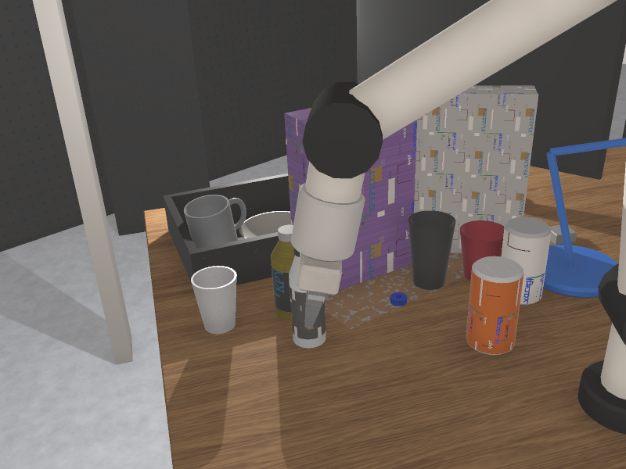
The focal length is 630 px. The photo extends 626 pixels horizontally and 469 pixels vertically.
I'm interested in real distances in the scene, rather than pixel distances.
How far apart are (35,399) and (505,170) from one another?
6.254 feet

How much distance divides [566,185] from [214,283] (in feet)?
2.728

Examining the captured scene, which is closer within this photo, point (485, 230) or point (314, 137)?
point (314, 137)

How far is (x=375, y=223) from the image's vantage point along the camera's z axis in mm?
1003

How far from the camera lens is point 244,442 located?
28.77 inches

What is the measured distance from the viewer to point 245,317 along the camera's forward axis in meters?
0.959

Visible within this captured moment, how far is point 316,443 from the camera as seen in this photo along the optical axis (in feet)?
2.376

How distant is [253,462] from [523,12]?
536 millimetres

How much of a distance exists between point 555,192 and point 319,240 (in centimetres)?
48.9

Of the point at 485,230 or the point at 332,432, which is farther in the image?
the point at 485,230

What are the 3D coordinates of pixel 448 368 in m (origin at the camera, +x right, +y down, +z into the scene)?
(0.180, 0.178, 0.833)

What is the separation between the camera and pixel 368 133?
59.4 cm

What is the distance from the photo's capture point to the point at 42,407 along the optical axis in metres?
2.193

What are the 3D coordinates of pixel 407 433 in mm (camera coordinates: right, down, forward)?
(110, 232, 732)

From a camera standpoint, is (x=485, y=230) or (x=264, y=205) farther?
(x=264, y=205)

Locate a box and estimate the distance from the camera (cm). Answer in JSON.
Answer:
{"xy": [476, 155], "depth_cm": 102.4}

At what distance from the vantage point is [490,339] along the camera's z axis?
2.753 feet

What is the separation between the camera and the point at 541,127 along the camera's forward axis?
1139 mm

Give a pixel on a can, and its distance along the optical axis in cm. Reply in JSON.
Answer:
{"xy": [494, 305], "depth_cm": 81.4}

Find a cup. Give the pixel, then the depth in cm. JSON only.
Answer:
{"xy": [480, 247], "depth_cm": 97.9}
